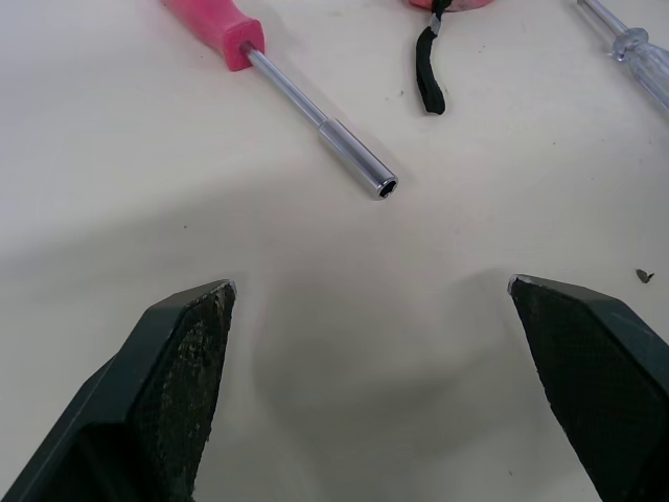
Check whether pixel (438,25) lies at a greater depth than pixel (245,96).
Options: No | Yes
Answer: Yes
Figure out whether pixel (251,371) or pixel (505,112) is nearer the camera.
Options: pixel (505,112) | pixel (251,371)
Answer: pixel (251,371)
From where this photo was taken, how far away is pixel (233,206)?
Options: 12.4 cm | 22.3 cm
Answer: 12.4 cm
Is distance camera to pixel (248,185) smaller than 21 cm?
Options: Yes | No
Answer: Yes
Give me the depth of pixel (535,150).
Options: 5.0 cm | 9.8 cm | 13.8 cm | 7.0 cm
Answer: 13.8 cm
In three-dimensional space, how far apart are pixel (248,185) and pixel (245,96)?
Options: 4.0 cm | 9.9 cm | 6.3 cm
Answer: 4.0 cm
